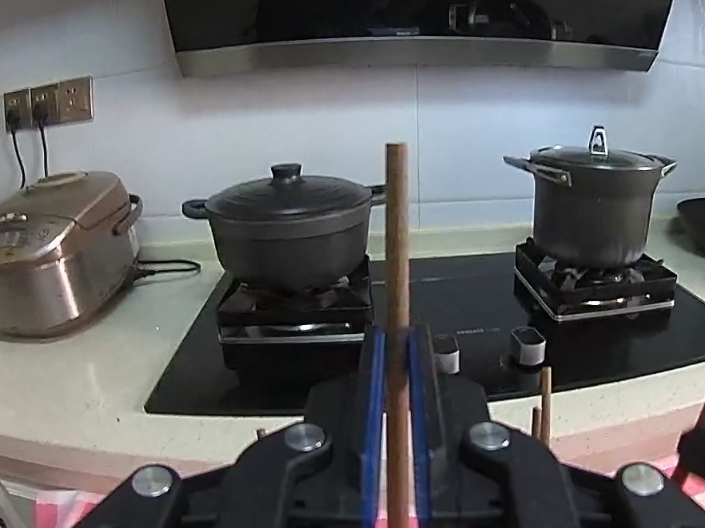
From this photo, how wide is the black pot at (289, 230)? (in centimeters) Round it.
17 centimeters wide.
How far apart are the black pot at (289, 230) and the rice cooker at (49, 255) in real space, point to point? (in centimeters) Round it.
37 centimeters or so.
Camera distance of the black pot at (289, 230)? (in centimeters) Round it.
Looks like 59 centimeters.
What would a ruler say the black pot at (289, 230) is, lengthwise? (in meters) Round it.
Somewhere around 0.27 meters.
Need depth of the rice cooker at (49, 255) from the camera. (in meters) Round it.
The depth is 0.58 meters.
